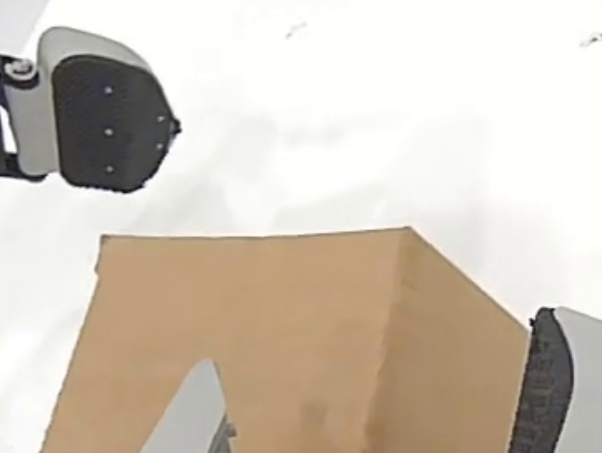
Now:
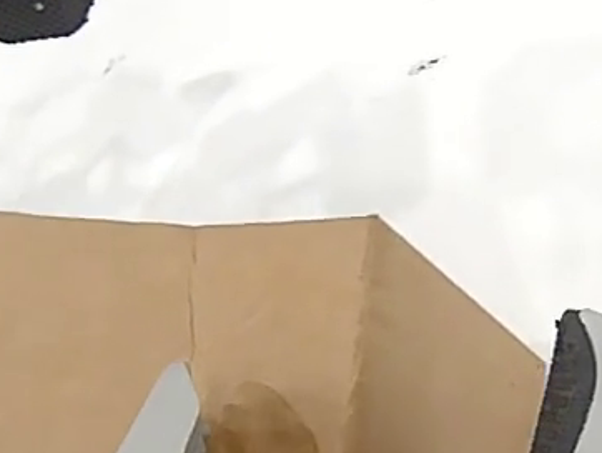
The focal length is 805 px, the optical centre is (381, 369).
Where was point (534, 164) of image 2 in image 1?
out of view
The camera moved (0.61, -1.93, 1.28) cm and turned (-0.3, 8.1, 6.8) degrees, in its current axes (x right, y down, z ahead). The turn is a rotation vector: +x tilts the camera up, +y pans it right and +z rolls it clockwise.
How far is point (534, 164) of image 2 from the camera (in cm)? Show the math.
Same point in image 1: out of view, so can't triangulate
Depth by eye ~ 21.3 cm
